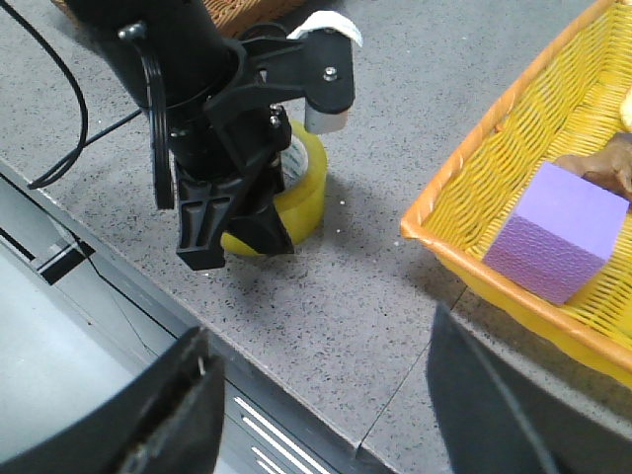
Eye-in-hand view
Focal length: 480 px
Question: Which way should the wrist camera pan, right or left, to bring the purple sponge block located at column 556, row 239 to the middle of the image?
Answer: Right

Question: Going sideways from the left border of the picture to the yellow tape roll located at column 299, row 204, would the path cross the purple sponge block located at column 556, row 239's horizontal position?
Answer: No

